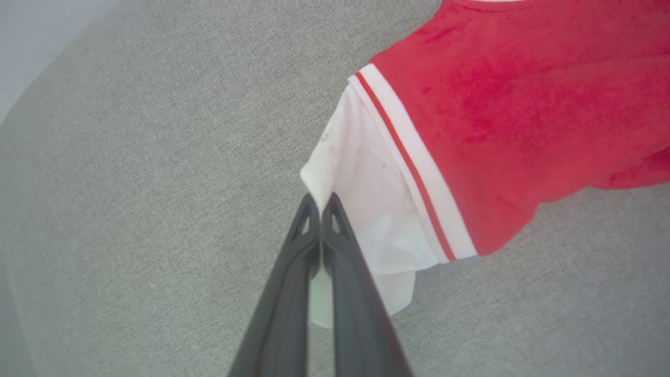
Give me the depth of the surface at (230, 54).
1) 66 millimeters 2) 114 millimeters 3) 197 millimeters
3
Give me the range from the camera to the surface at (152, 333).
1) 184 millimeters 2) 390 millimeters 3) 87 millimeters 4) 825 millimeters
1
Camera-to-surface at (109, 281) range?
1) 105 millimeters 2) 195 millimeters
2
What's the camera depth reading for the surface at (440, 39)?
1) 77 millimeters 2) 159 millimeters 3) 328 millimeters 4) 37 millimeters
2
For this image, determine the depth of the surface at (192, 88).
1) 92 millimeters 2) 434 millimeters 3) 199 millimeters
3
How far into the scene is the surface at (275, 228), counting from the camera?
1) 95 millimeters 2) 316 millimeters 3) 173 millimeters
3
